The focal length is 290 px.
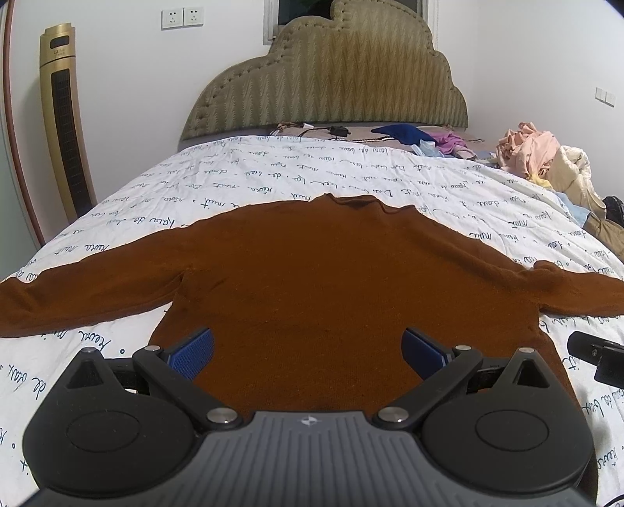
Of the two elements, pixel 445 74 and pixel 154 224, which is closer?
pixel 154 224

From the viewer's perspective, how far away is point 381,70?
132.8cm

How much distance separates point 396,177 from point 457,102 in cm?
182.5

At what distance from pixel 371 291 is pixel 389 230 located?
0.472 ft

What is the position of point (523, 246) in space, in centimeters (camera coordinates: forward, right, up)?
(41.4, 37.4, 2.7)

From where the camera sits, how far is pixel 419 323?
27.0 centimetres

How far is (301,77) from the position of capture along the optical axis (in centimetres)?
114.1

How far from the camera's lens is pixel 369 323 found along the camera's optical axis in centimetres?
26.6

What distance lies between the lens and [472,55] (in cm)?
163.2

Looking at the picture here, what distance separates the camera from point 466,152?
3.593 ft

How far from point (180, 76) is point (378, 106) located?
41.43 inches

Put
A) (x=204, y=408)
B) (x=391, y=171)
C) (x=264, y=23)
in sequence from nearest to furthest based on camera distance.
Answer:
(x=204, y=408)
(x=391, y=171)
(x=264, y=23)

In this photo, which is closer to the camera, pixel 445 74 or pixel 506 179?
pixel 506 179

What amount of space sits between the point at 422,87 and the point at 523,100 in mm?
866

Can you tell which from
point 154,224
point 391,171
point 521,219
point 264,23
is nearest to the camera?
point 154,224

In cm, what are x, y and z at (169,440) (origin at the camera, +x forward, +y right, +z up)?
(4.8, -2.9, -3.7)

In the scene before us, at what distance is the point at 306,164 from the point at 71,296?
0.51 metres

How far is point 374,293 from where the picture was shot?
0.30m

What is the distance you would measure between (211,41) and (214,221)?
101.4cm

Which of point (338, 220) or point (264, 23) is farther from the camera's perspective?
point (264, 23)

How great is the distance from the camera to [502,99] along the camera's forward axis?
1.64 metres

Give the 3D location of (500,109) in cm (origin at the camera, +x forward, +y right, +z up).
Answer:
(169.4, 147.5, 117.5)

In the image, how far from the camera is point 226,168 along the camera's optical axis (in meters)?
0.56
